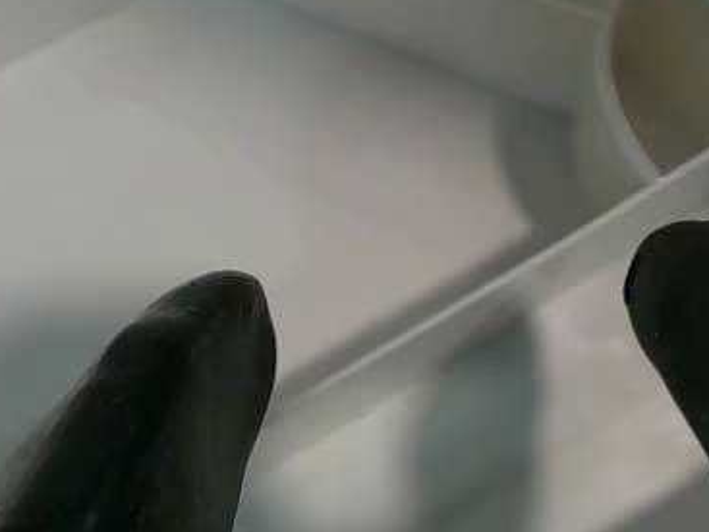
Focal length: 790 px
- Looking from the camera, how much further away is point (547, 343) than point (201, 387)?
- 2.2 inches.
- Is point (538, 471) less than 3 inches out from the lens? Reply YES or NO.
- NO
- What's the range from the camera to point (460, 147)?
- Around 6.0 inches.
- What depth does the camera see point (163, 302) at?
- Point (163, 302) sits about 3.7 inches away.
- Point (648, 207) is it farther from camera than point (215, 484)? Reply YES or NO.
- YES
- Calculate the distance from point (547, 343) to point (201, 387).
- They're about 2.9 inches apart.
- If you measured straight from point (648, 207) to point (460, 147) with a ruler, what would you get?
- About 1.6 inches.
